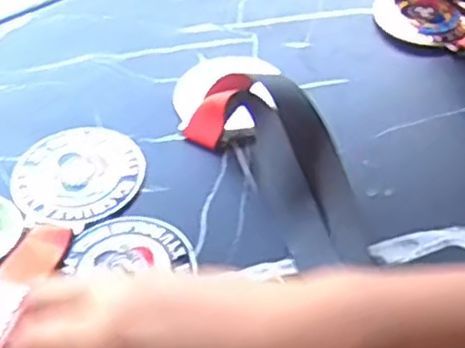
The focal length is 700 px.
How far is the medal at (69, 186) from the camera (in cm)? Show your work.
Edges: (9, 177), (144, 177)
Physical span ≈ 8.2 cm
Span in the image = 144 - 9 = 135 px
Distance = focal length · physical span / span in the image = 700 · 8.2 / 135 = 42.5 cm
